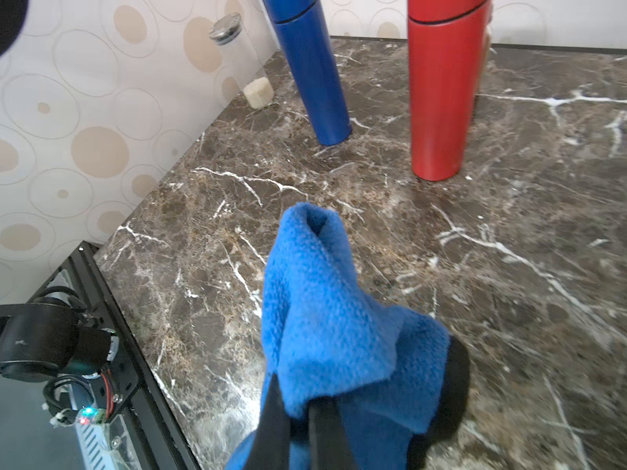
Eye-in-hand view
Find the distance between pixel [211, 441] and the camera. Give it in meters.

0.312

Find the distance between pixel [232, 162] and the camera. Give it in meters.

0.538

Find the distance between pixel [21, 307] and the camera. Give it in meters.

0.304

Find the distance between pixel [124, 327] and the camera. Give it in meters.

0.431

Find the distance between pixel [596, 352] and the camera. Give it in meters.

0.246

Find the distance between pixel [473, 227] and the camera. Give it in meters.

0.327

